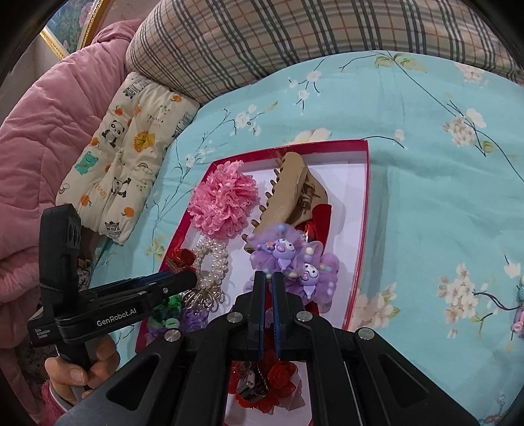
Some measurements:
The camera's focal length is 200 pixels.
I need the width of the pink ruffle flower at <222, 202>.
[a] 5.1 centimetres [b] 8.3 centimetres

b

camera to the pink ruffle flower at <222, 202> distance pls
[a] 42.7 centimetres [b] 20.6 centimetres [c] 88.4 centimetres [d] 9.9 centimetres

b

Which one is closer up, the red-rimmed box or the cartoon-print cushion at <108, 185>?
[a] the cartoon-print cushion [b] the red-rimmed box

b

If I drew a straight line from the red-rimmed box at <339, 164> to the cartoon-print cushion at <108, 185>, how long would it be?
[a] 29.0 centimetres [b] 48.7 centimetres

b

